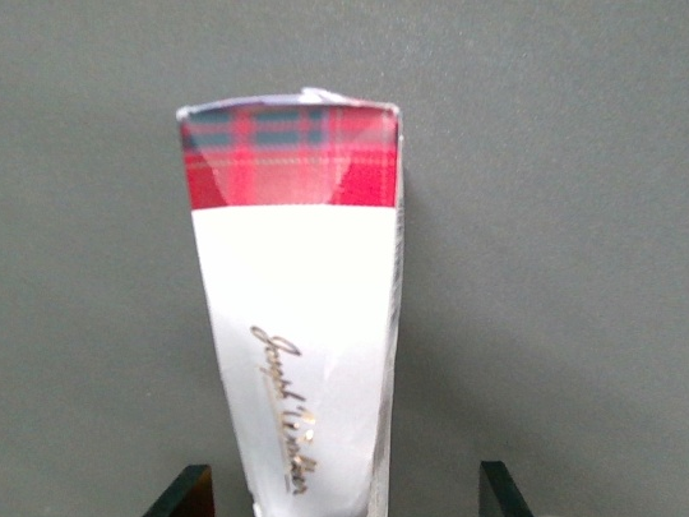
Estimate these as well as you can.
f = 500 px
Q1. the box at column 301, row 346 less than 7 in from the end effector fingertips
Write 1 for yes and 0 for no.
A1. 1

